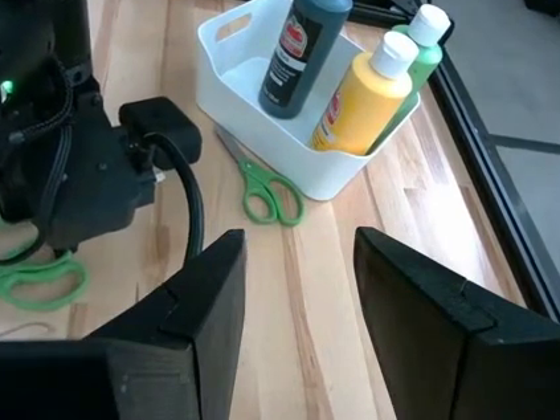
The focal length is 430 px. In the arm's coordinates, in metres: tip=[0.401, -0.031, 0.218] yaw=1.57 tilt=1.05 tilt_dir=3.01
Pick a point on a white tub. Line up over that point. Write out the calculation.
White tub: pixel (242, 69)
Spot straight below the gripper: below the picture
Gap right in the picture ≈ 0.007 m
Gap up in the picture ≈ 0.347 m
Picture right, in the arm's axes = (cos(yaw), sin(yaw)) = (cos(1.57), sin(1.57)) = (0.001, 1.000)
Picture up, in the arm's axes = (-sin(yaw), cos(yaw)) = (-1.000, 0.001)
Move = gap right · picture right + gap up · picture up = 0.007 · (0.001, 1.000) + 0.347 · (-1.000, 0.001) = (-0.347, 0.007) m
New position = tip + move = (0.401, -0.031) + (-0.347, 0.007) = (0.054, -0.024) m
Length of the move = √((-0.347)² + 0.007²) = 0.347 m
Lined up before moving (within 0.02 m)? 0.347 ≥ 0.02, so no
